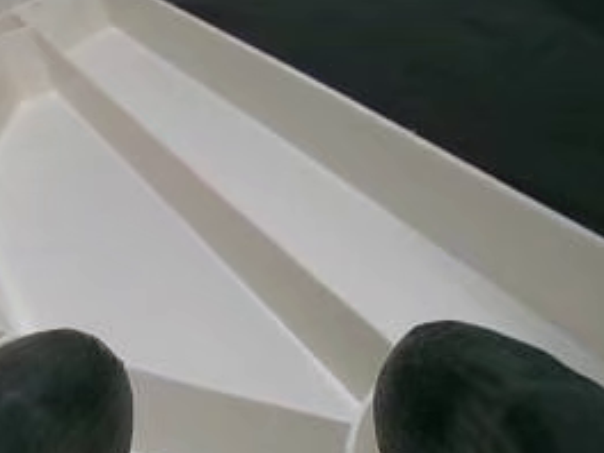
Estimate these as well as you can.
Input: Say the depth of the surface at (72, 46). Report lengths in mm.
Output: That's 429 mm.
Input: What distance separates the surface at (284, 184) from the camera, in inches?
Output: Somewhere near 11.5 in.
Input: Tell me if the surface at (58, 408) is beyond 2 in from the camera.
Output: yes
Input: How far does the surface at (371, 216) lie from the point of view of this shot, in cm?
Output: Close to 26.8 cm.
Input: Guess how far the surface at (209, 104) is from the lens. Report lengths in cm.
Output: Depth: 35.2 cm.
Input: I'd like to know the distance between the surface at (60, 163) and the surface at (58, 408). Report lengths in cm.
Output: My estimate is 28.5 cm.
